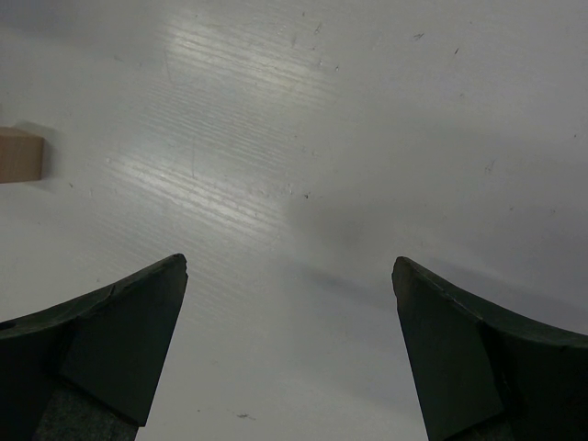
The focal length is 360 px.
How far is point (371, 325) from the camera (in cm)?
20.9
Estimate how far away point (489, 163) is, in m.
0.18
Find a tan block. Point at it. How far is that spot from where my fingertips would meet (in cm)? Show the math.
Where the fingertips would meet: pixel (288, 263), depth ≈ 14.9 cm
Tan block: pixel (21, 147), depth ≈ 22.7 cm
Forward = object depth - fingertip depth = 22.7 - 14.9 = 7.8 cm
Right of the fingertips ≈ -17.3 cm
Down from the fingertips ≈ -6.4 cm
Straight-line distance = √(forward² + right² + down²) = √(7.8² + (-17.3)² + (-6.4)²) = 20.0 cm
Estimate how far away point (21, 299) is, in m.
0.27
